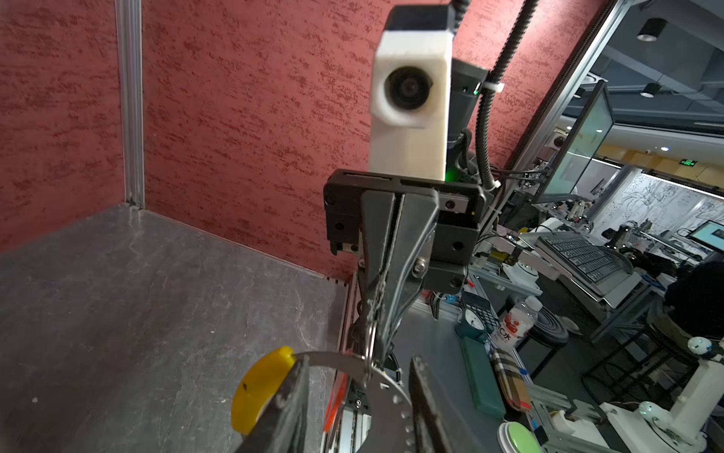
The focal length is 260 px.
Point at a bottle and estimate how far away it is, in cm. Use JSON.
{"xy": [519, 319], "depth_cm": 74.5}
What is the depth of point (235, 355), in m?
0.52
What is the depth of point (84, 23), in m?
0.53
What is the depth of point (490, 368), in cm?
70.1
